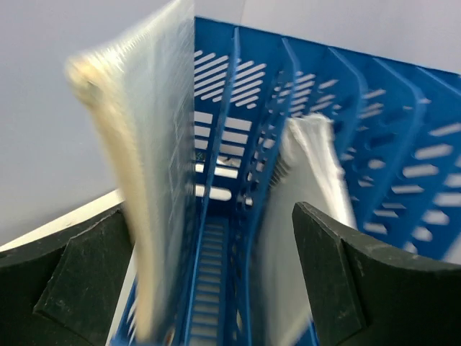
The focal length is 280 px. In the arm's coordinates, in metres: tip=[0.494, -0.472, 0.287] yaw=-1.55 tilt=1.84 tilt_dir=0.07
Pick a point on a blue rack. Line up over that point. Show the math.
Blue rack: pixel (394, 112)
Where the gripper would land: (187, 335)
Gap right in the image ≈ 0.165 m
Gap up in the image ≈ 0.143 m
Image right, in the arm's axes = (cos(yaw), sin(yaw)) = (cos(-1.55), sin(-1.55)) = (0.021, -1.000)
Image up, in the arm's axes = (-sin(yaw), cos(yaw)) = (1.000, 0.021)
Move = gap right × image right + gap up × image up = 0.165 × (0.021, -1.000) + 0.143 × (1.000, 0.021) = (0.146, -0.162) m
New position = tip + move = (0.494, -0.472) + (0.146, -0.162) = (0.640, -0.634) m
Length of the move = √(0.146² + (-0.162)²) = 0.218 m
Already lined up (within 0.02 m)? 0.218 ≥ 0.02, so no
